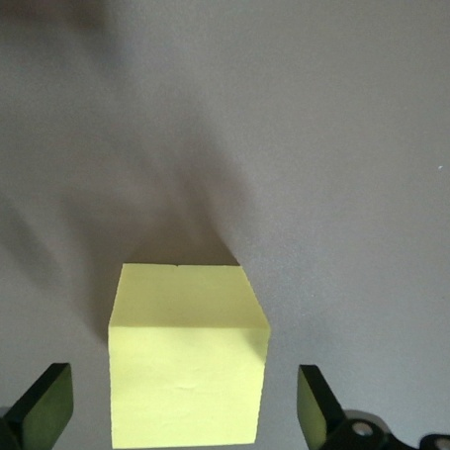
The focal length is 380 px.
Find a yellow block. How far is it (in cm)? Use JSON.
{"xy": [187, 354], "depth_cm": 14.5}
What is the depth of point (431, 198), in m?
0.204
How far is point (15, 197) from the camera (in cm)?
17.9
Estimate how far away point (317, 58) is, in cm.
17.4
